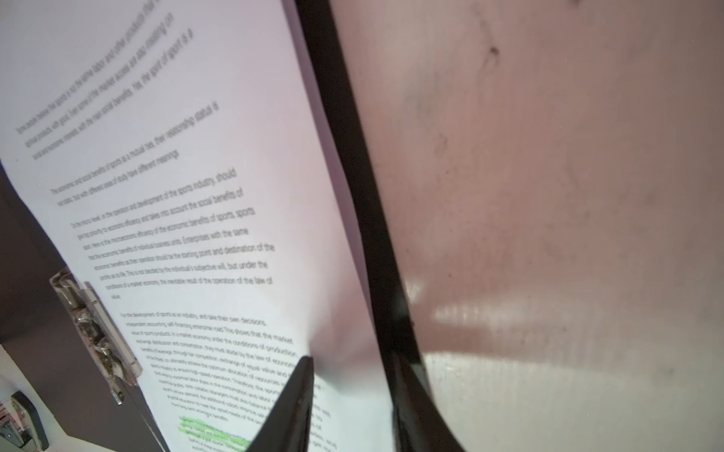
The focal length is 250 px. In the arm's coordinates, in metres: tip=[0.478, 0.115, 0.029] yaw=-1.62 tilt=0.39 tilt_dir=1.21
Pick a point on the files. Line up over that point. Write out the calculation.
Files: pixel (176, 195)
Spot straight below the gripper: (349, 359)
Gap right in the image ≈ -0.070 m
Gap up in the image ≈ 0.056 m
Image right, in the arm's axes = (cos(yaw), sin(yaw)) = (cos(-1.62), sin(-1.62)) = (-0.049, -0.999)
Image up, in the arm's axes = (-sin(yaw), cos(yaw)) = (0.999, -0.049)
Move = gap right * image right + gap up * image up = -0.070 * (-0.049, -0.999) + 0.056 * (0.999, -0.049) = (0.059, 0.067) m
Target = tip + move = (0.478, 0.115) + (0.059, 0.067) = (0.537, 0.182) m
Length of the move = sqrt(0.059^2 + 0.067^2) = 0.089 m
Lined up already (within 0.02 m)? 0.089 >= 0.02, so no
